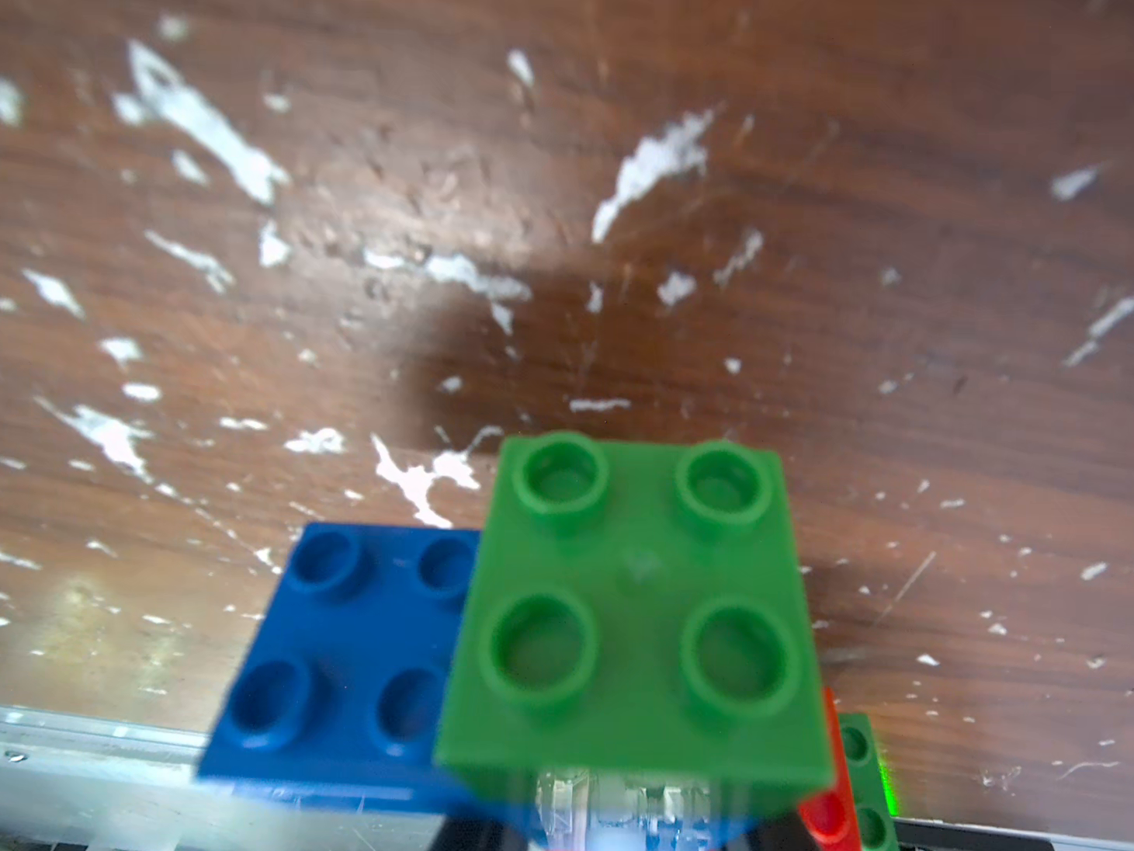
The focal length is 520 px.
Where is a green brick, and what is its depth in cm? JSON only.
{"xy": [638, 657], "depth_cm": 4.9}
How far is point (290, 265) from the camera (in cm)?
7.3
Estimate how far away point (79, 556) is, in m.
0.13
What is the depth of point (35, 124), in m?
0.06
